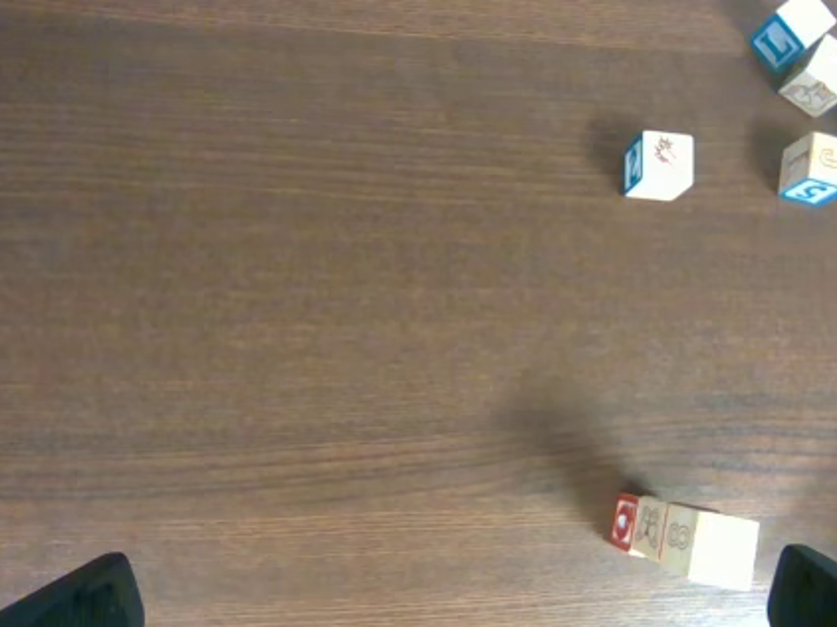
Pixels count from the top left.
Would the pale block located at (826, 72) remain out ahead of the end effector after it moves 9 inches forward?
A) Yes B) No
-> A) Yes
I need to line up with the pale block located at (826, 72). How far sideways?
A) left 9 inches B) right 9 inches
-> B) right 9 inches
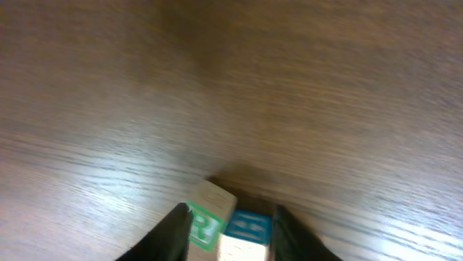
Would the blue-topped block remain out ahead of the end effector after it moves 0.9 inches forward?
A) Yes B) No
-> A) Yes
